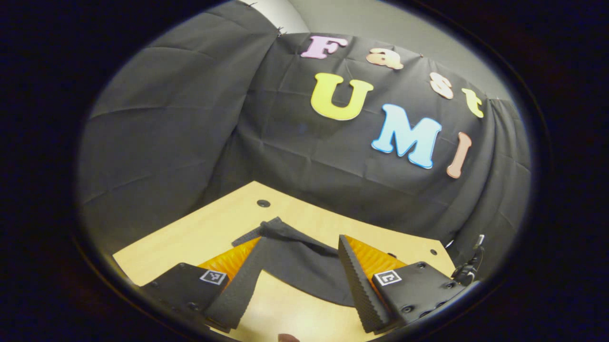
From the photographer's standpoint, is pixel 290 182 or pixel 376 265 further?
pixel 290 182

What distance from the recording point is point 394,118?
703 millimetres

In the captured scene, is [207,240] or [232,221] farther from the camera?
[232,221]

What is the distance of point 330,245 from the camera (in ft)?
1.66

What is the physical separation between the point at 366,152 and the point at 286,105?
61.1cm

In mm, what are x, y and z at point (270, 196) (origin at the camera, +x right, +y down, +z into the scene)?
(-164, 125, 732)

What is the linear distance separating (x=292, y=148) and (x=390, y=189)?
67.6 centimetres

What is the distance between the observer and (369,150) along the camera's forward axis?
0.80m

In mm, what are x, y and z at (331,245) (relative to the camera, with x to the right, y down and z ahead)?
(102, 302, 509)

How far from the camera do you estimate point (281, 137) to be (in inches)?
37.90

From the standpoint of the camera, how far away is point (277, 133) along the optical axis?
0.96m

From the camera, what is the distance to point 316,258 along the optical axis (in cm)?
39.0

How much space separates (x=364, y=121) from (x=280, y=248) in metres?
0.82

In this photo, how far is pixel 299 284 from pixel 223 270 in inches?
13.25

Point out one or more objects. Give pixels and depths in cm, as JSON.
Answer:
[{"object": "jeans", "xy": [295, 266], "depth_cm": 35.8}, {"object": "table", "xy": [214, 223], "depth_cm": 42.9}]

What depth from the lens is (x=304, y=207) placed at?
0.72 metres

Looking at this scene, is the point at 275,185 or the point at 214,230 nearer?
the point at 214,230

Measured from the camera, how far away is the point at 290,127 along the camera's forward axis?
0.93 m
